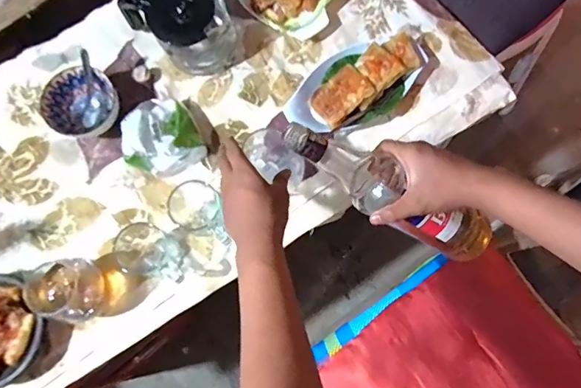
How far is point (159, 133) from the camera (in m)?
0.612
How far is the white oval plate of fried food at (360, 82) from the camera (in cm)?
67.1
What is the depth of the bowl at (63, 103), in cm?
66.6
